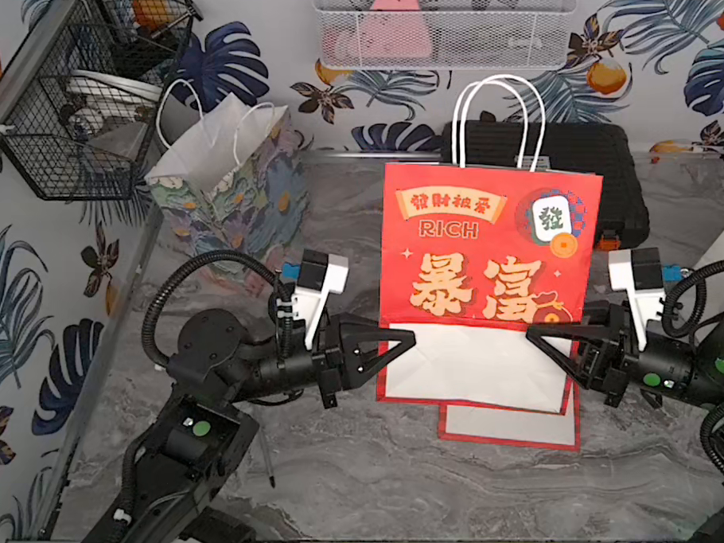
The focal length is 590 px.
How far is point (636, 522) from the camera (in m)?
0.810
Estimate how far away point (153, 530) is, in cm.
49.4
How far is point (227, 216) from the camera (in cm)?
87.6
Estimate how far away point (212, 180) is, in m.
0.846
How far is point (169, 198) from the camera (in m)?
0.874
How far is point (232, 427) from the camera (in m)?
0.567
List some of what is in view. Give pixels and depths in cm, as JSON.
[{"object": "floral paper bag", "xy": [235, 169], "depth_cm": 85.7}]
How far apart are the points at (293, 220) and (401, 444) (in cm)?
44.1
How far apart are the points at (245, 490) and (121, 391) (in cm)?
26.2
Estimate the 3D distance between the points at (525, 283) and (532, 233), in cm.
5.3
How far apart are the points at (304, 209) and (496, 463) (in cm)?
55.6
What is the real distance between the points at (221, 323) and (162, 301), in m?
0.076
